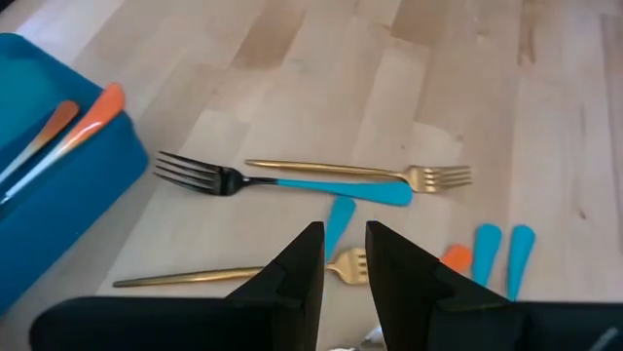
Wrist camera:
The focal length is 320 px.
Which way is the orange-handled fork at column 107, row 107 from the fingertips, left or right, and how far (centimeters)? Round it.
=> left 14
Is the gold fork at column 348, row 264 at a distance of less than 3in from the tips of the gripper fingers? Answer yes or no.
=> no
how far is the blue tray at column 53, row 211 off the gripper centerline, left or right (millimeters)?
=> left 176
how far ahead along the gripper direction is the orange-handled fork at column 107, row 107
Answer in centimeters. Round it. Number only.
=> 11
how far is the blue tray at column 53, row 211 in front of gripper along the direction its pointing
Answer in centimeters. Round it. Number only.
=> 8
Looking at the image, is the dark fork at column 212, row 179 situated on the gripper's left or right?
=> left
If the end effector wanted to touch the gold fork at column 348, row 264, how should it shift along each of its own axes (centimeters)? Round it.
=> right 2; down 8; forward 10
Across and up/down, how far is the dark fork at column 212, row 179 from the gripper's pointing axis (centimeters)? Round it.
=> left 9; down 3
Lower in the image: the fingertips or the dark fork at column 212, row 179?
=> the fingertips
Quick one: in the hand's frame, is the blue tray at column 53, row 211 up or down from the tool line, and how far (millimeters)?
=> down 32
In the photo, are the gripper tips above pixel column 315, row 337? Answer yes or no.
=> yes
